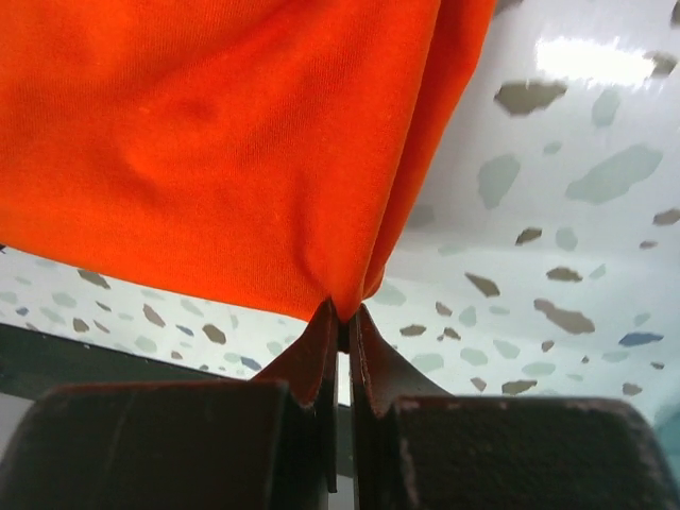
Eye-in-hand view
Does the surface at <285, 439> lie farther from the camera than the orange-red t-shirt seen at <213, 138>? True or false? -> False
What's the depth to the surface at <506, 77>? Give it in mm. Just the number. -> 122
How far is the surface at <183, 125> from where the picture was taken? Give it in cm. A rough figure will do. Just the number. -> 13
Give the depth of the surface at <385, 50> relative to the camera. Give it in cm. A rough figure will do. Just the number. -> 10
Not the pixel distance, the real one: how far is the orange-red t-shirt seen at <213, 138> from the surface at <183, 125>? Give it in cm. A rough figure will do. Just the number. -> 1
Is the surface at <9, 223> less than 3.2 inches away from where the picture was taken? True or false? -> False
